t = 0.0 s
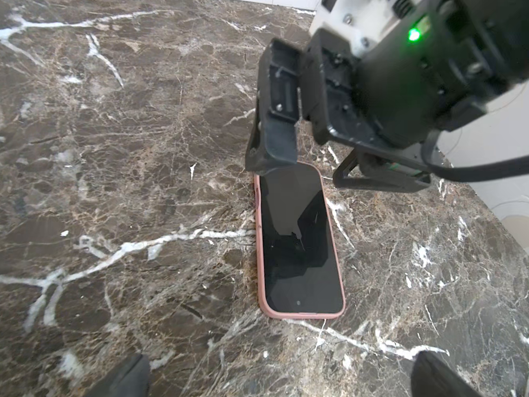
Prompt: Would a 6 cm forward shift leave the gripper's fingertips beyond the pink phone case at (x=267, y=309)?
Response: no

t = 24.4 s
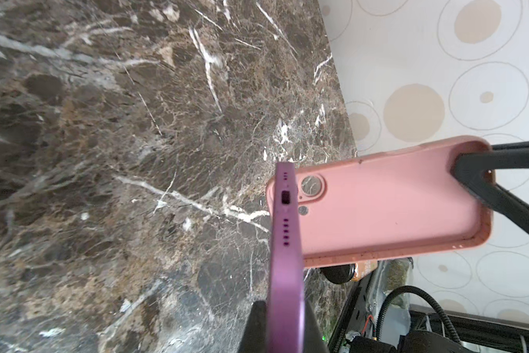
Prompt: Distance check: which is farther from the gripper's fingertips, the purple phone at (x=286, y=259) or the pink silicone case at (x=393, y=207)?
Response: the pink silicone case

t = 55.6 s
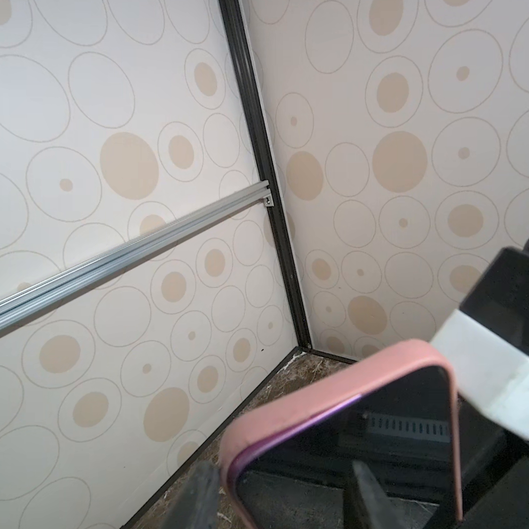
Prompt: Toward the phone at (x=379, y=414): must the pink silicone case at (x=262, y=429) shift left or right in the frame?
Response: right

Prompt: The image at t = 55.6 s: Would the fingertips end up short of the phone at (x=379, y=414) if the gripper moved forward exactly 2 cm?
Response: no

